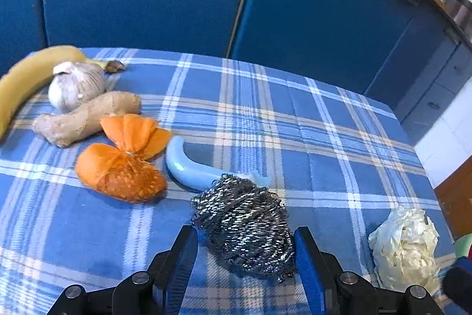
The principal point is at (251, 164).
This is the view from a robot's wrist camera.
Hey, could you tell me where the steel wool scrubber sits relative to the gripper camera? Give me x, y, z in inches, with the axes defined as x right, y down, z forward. (-0.1, 0.9, 4.3)
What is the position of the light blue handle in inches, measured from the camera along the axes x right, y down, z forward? (-1.2, 0.2, 5.6)
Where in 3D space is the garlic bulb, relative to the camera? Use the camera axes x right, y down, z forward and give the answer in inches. (-5.3, -2.7, 5.7)
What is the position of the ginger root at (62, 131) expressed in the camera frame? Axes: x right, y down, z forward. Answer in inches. (-5.3, -1.1, 5.3)
